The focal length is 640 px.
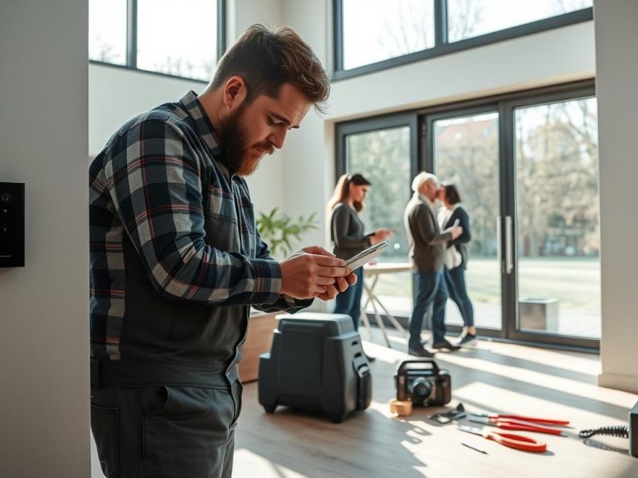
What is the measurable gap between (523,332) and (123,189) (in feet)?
17.2

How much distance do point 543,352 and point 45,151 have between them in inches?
194

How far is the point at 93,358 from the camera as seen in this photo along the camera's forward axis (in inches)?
45.4

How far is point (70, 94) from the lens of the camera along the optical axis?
1.14 meters

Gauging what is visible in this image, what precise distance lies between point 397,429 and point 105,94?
14.7ft

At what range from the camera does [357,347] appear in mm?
3646

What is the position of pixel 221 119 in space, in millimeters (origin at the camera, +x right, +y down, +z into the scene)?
(-181, -221, 1190)

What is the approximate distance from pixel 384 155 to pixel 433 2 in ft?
5.31

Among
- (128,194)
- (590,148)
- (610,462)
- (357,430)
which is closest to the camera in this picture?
(128,194)

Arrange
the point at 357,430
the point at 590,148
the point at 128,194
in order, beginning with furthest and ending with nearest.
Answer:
the point at 590,148 > the point at 357,430 > the point at 128,194

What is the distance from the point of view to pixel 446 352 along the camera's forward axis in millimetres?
5344

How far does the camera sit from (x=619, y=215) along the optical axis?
13.7 ft

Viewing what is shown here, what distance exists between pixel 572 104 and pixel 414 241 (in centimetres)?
185

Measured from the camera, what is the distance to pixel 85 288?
3.80 ft

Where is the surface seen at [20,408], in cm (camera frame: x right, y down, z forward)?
(-51, 29, 109)

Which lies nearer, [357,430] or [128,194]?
[128,194]

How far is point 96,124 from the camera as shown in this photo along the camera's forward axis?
6083mm

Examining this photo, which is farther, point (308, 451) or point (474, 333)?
point (474, 333)

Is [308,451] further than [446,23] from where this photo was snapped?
No

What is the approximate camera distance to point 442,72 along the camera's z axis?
6.11 meters

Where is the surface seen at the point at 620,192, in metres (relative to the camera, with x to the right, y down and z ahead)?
(1.99, -0.31, 4.16)

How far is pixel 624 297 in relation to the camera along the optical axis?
13.6 feet

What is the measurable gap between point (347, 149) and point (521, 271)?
251 cm
